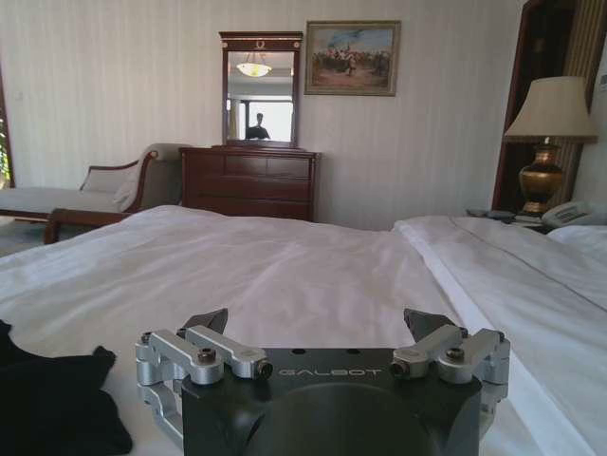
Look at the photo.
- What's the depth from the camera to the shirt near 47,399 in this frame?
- 36.8cm, roughly.
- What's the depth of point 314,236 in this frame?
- 129.8cm, roughly.
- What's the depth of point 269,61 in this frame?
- 319.5cm, roughly.
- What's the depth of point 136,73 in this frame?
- 342.0cm, roughly.
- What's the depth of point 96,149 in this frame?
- 363.2cm, roughly.
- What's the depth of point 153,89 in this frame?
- 343.0cm, roughly.
